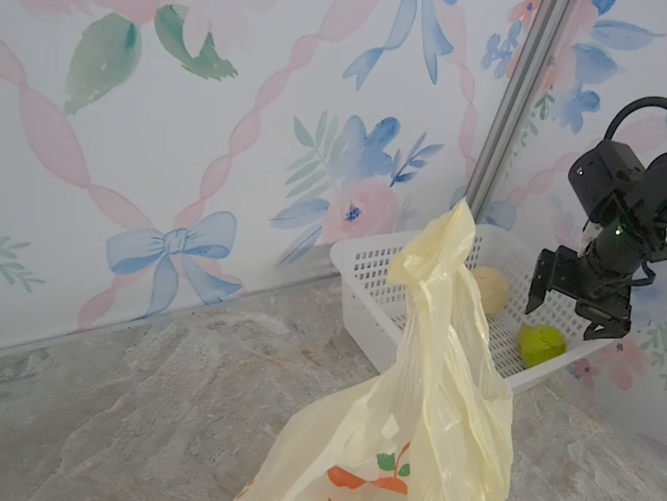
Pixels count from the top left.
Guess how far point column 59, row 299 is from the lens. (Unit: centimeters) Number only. 60.0
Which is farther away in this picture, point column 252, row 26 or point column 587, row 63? point column 587, row 63
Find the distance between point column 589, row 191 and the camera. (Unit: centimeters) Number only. 55.1
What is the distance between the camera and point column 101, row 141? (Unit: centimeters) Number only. 54.8
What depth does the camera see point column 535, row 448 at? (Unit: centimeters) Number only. 60.3
